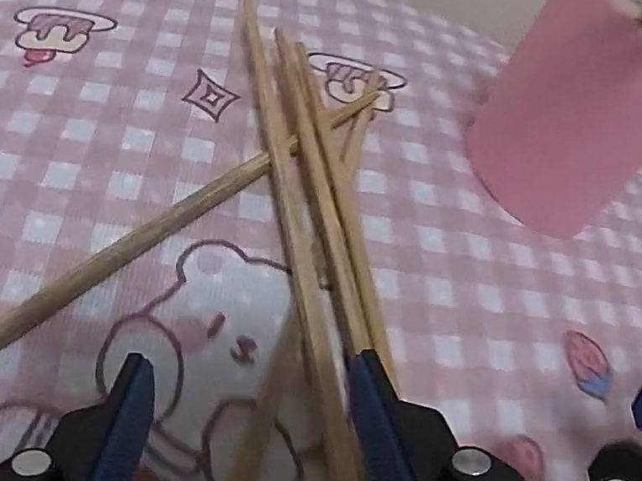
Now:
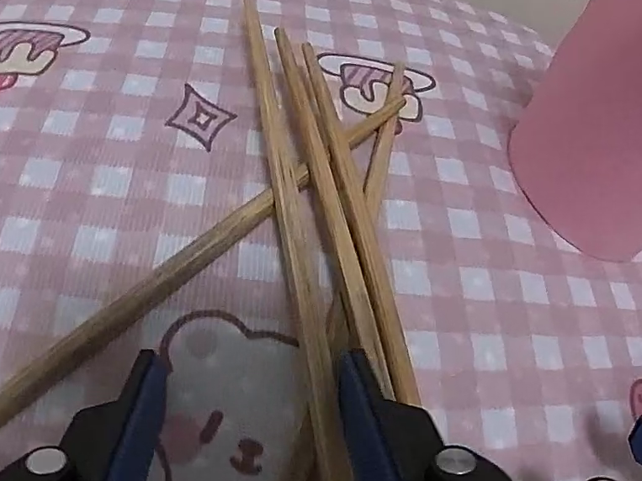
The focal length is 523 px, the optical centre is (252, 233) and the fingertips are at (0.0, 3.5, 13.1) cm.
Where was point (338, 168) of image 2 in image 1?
[322, 143]
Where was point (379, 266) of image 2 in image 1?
[352, 219]
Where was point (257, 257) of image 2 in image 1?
[254, 203]
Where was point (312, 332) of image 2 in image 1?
[299, 260]
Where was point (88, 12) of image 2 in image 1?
[115, 4]
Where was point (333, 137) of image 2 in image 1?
[318, 119]
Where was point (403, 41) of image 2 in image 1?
[381, 47]
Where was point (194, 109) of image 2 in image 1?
[205, 89]
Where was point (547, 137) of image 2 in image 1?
[497, 129]
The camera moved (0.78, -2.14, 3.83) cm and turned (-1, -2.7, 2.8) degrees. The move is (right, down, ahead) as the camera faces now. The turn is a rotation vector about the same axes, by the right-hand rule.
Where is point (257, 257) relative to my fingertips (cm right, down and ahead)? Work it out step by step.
Same point in image 1: (254, 203)
Lens distortion: small
With the camera's turn undone = (254, 203) rotated by (1, 2.7, -2.8) degrees = (277, 193)
Parallax in y = 193 - 257 = -64 px
Pixels from centre = 193 - 233 = -40 px
Depth = (focal length * move down - pixels from centre * move ahead) / parallax = (523 * (-2.14) - (-40) * 3.83) / (-64) = (-1119.22 - (-153.2)) / (-64) = -966.02 / (-64) = 15.1 cm
Right of the camera = (x - centre x) * depth / focal length = (257 - 252) * 15.1 / 523 = 0.1 cm
Down from the camera = (y - centre y) * depth / focal length = (257 - 233) * 15.1 / 523 = 0.7 cm
Offset = (right, down, depth) - fingertips = (0.1, 0.7, 15.1) - (0.0, 3.5, 13.1) = (0.1, -2.8, 2.0) cm
Would the fingertips close on that exact spot? no
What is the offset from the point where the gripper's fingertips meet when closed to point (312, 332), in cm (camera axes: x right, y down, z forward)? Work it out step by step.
Same point in image 1: (299, 260)
Lens distortion: small
With the camera's turn undone = (299, 260) rotated by (1, 2.7, -2.8) degrees = (325, 248)
Parallax in y = 248 - 332 = -84 px
Pixels from centre = 248 - 233 = 15 px
Depth = (focal length * move down - pixels from centre * move ahead) / parallax = (523 * (-2.14) - 15 * 3.83) / (-84) = (-1119.22 - 57.45) / (-84) = -1176.67 / (-84) = 14.0 cm
Right of the camera = (x - centre x) * depth / focal length = (312 - 252) * 14.0 / 523 = 1.6 cm
Down from the camera = (y - centre y) * depth / focal length = (332 - 233) * 14.0 / 523 = 2.7 cm
Offset = (right, down, depth) - fingertips = (1.6, 2.7, 14.0) - (0.0, 3.5, 13.1) = (1.6, -0.8, 0.9) cm
Would the fingertips close on that exact spot? maybe
